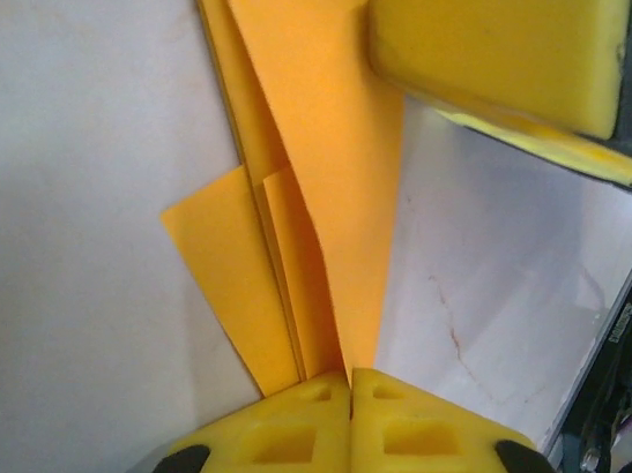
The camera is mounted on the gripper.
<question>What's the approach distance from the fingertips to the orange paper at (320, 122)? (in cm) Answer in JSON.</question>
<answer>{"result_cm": 0.6}</answer>
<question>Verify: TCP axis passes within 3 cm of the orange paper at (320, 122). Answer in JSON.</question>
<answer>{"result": false}</answer>
